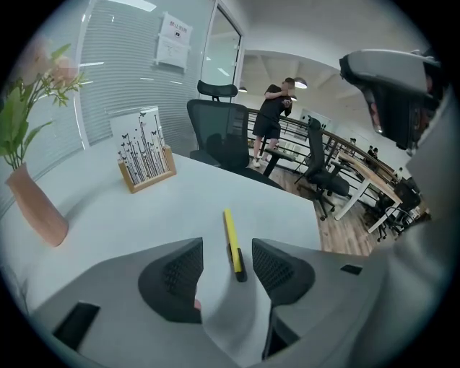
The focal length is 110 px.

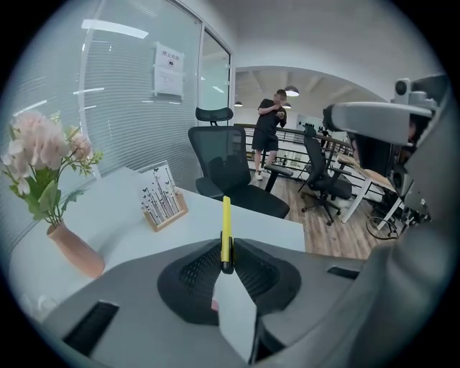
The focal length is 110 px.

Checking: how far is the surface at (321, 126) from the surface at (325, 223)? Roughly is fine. 6254 millimetres
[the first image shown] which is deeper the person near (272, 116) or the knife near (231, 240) The person
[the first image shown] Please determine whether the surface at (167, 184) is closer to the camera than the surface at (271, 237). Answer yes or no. No
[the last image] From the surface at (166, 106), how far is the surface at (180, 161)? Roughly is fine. 571 millimetres
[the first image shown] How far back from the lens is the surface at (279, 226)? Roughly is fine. 156 millimetres
